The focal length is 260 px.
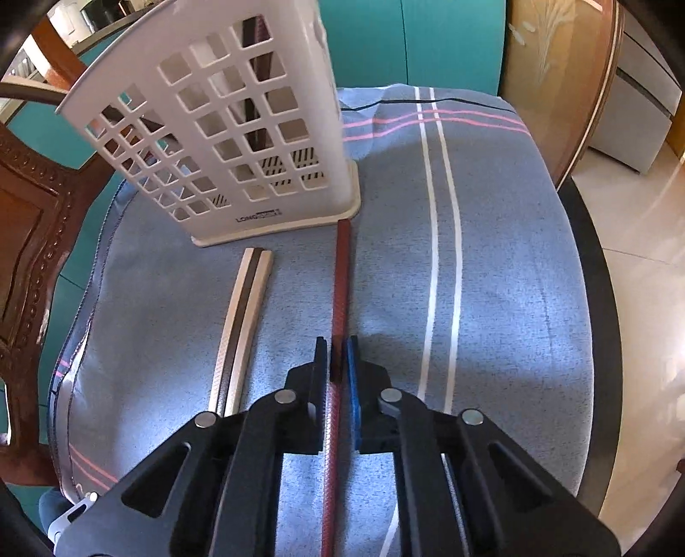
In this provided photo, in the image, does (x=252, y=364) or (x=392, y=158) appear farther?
(x=392, y=158)

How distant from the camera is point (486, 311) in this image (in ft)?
0.368

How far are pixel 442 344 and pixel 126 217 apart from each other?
293mm

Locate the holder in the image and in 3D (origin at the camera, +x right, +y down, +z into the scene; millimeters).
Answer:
(257, 86), at (-34, -80, 84)

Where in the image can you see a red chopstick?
(341, 283)

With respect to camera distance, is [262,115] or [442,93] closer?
[262,115]

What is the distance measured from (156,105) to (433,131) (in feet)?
0.634

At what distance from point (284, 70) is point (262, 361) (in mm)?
136

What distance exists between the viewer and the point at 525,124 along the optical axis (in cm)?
66.9

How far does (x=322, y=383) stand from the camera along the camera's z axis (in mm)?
86

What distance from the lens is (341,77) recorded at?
0.916m

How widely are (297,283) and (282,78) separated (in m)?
0.104

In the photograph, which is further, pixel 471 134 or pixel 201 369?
pixel 471 134

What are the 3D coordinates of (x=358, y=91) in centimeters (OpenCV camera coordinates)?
(2.0, -19.7, 22.6)

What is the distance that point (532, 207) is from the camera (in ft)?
0.430

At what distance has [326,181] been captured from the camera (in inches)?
5.57

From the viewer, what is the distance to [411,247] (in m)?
0.136

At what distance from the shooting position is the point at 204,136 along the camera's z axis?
0.337ft

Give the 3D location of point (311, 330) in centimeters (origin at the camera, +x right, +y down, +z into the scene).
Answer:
(-1.4, 2.6, 13.0)
